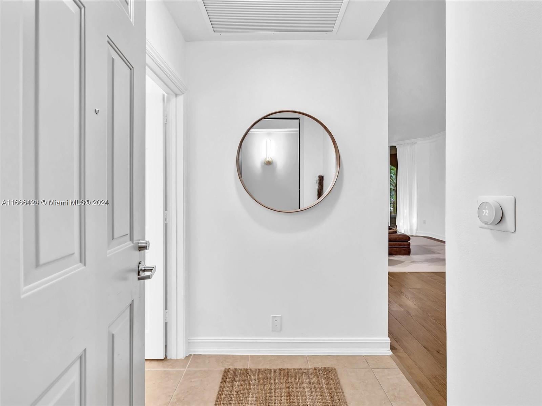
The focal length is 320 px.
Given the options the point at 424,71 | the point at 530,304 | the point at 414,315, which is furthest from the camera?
the point at 424,71

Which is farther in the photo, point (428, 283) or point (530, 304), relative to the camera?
point (428, 283)

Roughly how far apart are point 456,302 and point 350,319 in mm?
1444

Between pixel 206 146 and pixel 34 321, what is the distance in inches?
75.8

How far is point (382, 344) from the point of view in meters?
2.37

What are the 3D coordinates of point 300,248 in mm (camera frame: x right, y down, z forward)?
(222, 344, 2398)

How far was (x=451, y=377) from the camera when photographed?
108cm

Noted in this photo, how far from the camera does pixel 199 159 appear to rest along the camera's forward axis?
7.83 feet

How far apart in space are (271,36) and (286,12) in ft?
1.01

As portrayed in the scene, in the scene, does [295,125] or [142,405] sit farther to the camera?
[295,125]

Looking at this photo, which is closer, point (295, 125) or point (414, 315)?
point (295, 125)

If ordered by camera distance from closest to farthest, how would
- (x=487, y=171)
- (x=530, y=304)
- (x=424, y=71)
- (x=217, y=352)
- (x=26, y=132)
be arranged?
1. (x=26, y=132)
2. (x=530, y=304)
3. (x=487, y=171)
4. (x=217, y=352)
5. (x=424, y=71)

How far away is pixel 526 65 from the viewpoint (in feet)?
2.42

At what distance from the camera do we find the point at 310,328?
239 centimetres

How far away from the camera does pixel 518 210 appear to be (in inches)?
30.3

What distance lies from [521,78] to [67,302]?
1140 millimetres

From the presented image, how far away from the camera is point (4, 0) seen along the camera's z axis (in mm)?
497

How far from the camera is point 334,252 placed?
2391 mm

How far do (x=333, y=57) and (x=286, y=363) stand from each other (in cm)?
223

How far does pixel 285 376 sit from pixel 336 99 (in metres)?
1.95

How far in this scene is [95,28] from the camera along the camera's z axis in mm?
782

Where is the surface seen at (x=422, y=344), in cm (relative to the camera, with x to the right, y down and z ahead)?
(120, 112, 254)

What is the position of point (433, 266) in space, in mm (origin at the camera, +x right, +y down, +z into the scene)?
(2618, 1027, 5141)
